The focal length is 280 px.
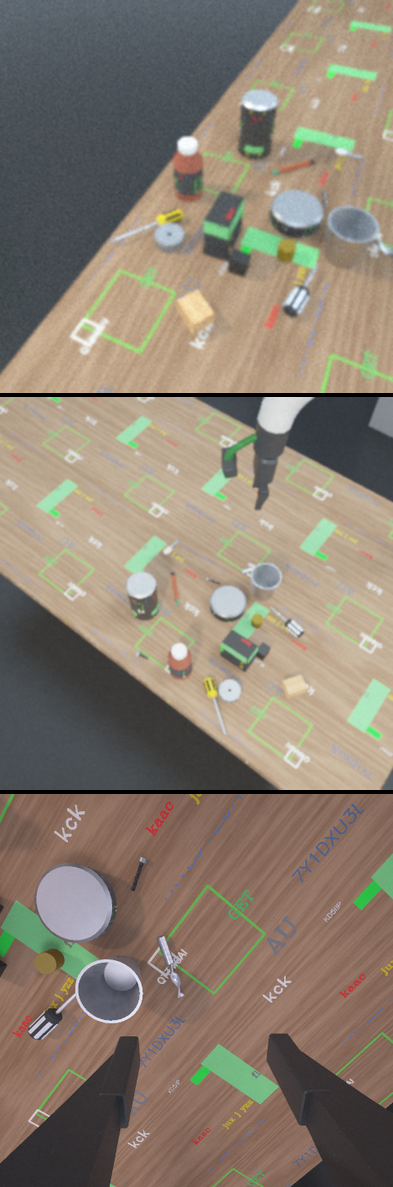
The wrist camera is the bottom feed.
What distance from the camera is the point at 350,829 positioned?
33.1 centimetres

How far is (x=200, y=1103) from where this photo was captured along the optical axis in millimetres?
435

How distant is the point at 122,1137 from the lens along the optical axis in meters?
0.45

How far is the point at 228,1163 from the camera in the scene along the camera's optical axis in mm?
477

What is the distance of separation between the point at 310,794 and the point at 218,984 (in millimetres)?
234

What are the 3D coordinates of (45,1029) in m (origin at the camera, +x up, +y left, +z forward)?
(-0.051, 0.196, 0.354)

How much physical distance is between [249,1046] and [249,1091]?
0.252ft

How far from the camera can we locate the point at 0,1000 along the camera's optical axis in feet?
1.18

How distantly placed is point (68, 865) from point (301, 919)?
0.28 m

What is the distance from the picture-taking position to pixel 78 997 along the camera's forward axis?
0.952ft

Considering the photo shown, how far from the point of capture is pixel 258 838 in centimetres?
32.6

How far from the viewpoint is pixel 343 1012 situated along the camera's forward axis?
1.325 feet

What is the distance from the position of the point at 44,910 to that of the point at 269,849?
26.2cm

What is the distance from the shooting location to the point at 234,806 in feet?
1.03

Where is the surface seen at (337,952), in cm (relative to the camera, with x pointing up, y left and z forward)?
(4.9, -17.9, 37.6)

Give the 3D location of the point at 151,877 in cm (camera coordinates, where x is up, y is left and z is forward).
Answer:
(13.3, 5.3, 32.9)
